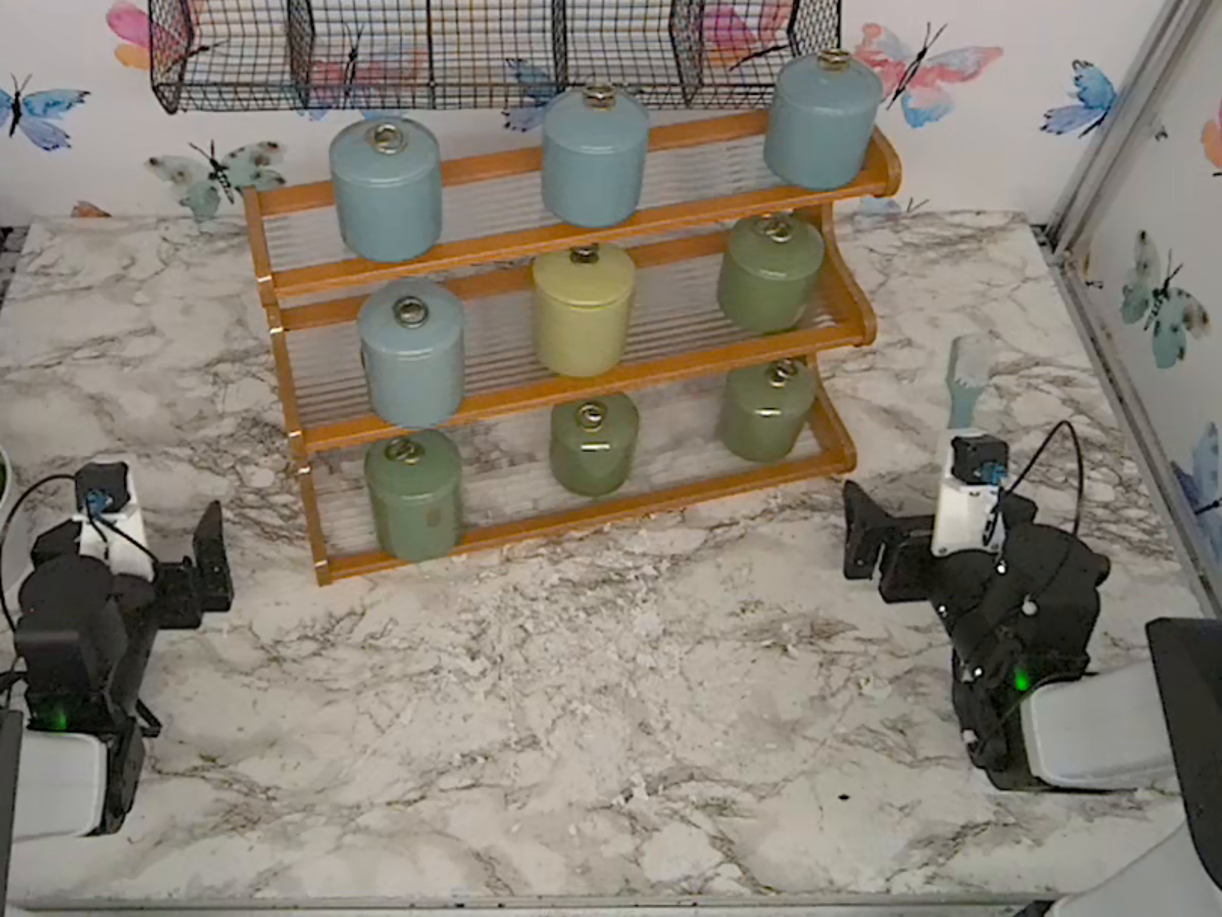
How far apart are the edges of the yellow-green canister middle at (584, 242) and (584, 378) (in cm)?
11.9
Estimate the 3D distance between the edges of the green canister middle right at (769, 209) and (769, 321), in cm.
9.2
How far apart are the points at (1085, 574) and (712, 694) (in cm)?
30.6
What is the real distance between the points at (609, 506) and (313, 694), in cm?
30.0
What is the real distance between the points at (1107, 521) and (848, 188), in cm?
42.6
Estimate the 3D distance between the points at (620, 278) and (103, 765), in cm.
49.1
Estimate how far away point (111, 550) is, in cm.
78.7
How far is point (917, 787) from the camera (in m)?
0.87
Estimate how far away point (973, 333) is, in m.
1.15
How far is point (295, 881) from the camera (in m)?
0.83
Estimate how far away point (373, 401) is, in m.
0.89
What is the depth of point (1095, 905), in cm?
62.5
